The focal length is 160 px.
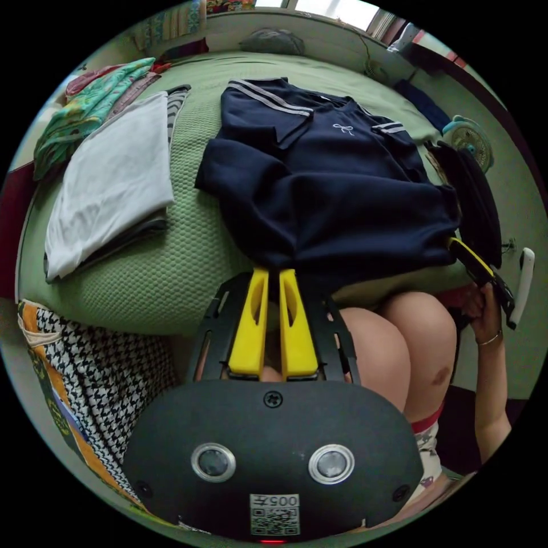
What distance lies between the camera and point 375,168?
21.4 cm

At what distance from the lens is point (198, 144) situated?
16.8 cm

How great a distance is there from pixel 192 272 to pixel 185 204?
8.7 centimetres

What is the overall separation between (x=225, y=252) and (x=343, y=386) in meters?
0.17

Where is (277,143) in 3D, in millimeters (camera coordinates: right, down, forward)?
(1, -183, 173)

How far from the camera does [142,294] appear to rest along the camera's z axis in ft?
0.53

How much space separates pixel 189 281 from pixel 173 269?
0.98 inches

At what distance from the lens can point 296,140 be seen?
18.5 cm

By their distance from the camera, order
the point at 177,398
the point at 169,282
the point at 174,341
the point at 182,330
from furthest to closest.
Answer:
the point at 174,341 > the point at 182,330 > the point at 169,282 > the point at 177,398

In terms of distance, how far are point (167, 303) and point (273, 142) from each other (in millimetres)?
245

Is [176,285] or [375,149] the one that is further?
[375,149]

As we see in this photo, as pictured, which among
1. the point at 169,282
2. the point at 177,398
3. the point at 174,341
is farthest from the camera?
the point at 174,341

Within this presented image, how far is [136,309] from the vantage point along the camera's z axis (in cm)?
16.4

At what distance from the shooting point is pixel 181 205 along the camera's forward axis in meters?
0.17

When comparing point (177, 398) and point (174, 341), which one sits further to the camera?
point (174, 341)

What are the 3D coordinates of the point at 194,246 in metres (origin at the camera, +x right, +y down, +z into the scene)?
(-0.095, -0.036, 0.170)

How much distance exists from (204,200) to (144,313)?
16.9 cm

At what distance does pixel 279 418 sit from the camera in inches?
1.63

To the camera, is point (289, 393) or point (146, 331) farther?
point (146, 331)

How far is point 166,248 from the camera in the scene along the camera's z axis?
0.537ft

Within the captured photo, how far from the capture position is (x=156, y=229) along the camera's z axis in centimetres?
14.7

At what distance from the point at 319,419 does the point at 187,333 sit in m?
0.22

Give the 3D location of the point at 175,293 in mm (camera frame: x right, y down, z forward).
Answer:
(-122, 19, 169)
